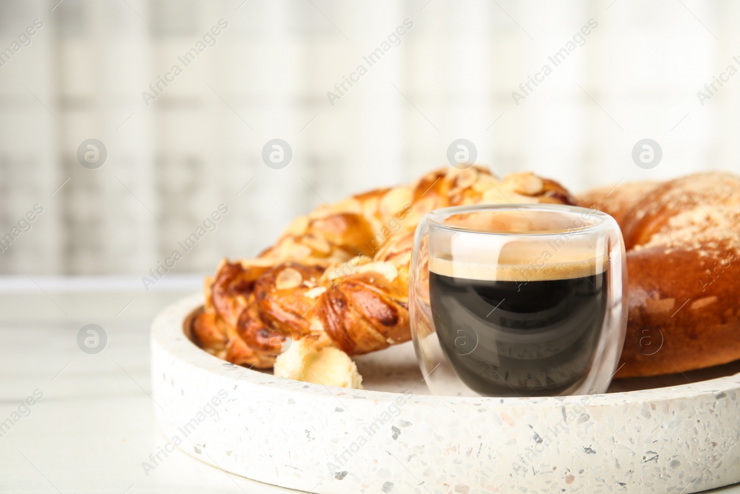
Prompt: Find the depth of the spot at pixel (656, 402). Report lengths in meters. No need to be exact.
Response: 0.33 meters

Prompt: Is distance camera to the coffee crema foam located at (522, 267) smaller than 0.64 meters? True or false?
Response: true

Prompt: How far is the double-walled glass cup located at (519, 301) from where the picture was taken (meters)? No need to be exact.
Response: 0.35 meters

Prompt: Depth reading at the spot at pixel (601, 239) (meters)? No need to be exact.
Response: 0.36 meters

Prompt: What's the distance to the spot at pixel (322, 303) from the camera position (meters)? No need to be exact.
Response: 0.40 meters

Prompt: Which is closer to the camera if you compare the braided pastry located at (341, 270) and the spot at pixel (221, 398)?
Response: the spot at pixel (221, 398)

